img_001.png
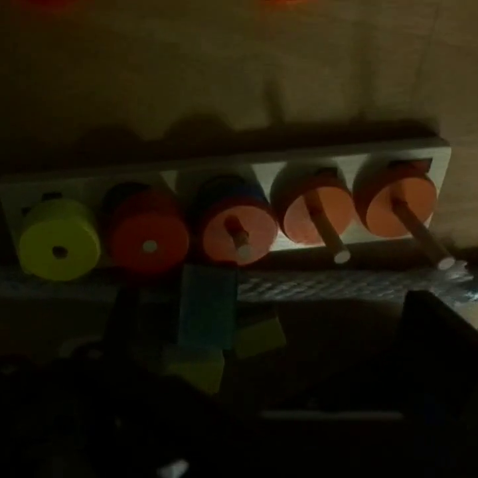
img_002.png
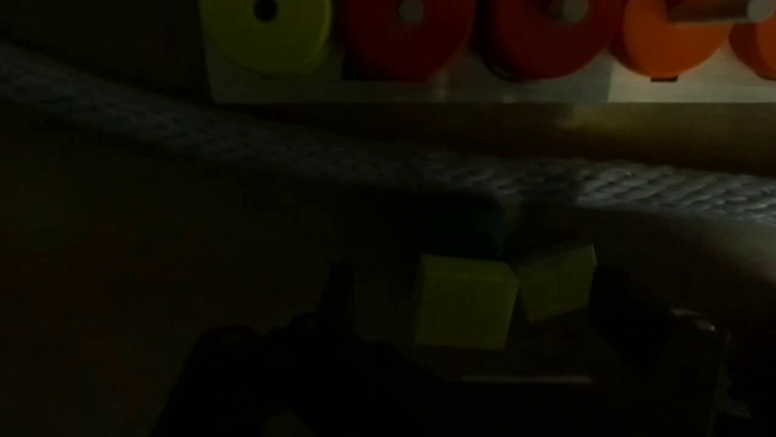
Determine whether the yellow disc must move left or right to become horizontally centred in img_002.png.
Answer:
Right
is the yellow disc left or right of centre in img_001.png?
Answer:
Left
